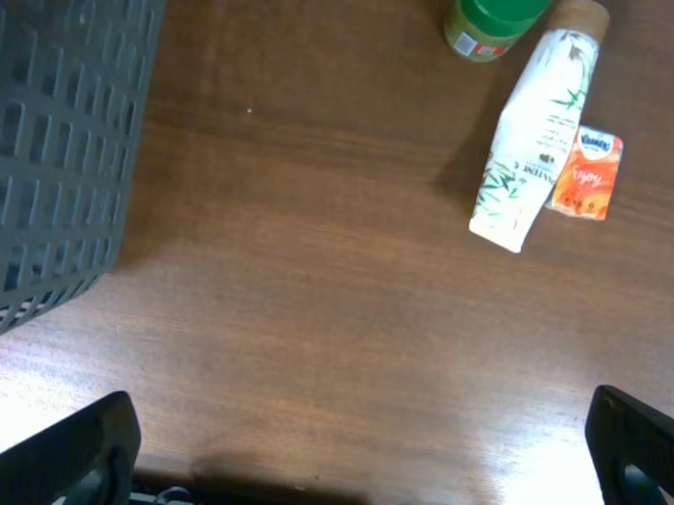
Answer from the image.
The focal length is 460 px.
> I'm teleoperating. How do I nudge the gripper in its own frame to get to the tube at (544,107)? (in inches) No need to be exact.
6 inches right, 1 inch up, 13 inches forward
> What's the along-axis gap between the gripper tips and the orange box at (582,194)? (in inches) No need to be exact.
approx. 12 inches
> How far should you strafe to line up with the orange box? (in inches) No need to be exact.
7 inches right
